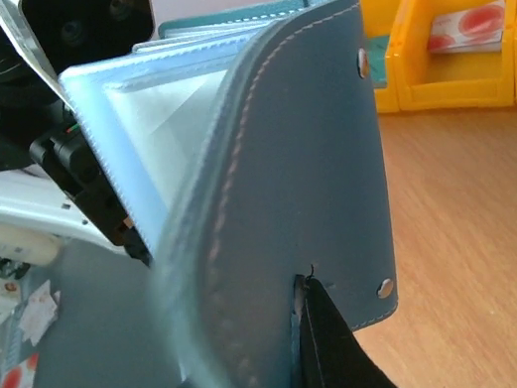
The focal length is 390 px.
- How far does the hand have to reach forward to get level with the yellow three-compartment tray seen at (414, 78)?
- 39.1 cm.
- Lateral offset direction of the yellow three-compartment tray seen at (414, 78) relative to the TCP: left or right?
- Right.
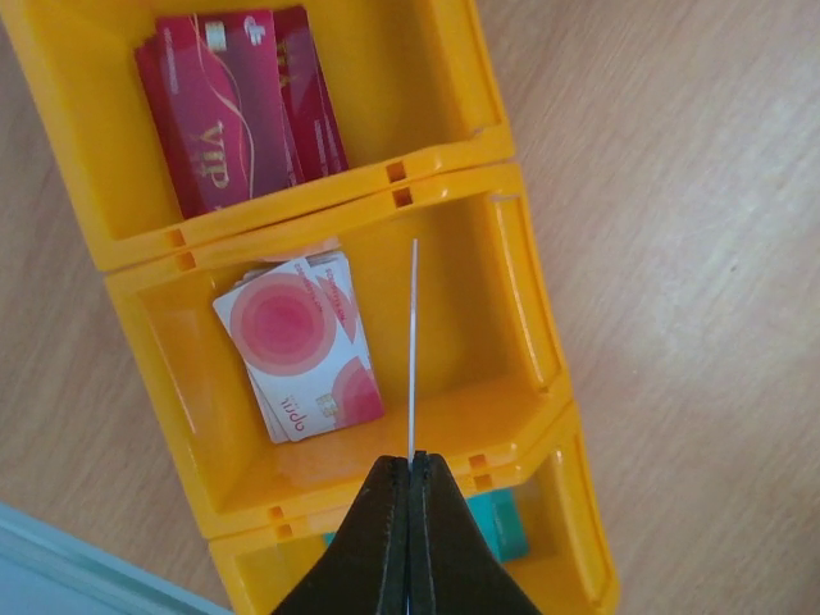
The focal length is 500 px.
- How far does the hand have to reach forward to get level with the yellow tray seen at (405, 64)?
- 20.6 cm.
